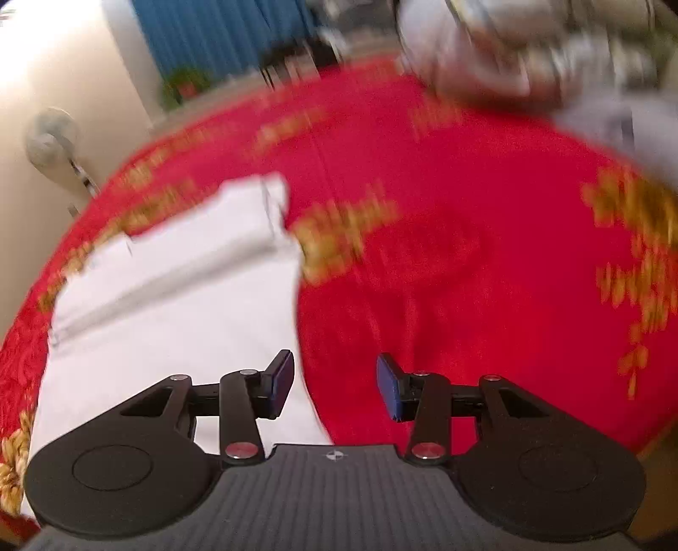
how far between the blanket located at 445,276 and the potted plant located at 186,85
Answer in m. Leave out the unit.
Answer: 2.452
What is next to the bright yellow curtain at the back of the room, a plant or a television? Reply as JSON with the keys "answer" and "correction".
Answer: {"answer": "a plant", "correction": "the curtain is blue, not yellow"}
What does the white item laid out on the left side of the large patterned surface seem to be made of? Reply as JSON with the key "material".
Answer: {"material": "fabric"}
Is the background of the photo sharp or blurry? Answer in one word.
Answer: Blurry
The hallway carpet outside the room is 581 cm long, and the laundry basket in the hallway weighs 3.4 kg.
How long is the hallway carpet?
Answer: 581 cm long
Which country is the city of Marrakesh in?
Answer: Marrakesh is in Morocco.
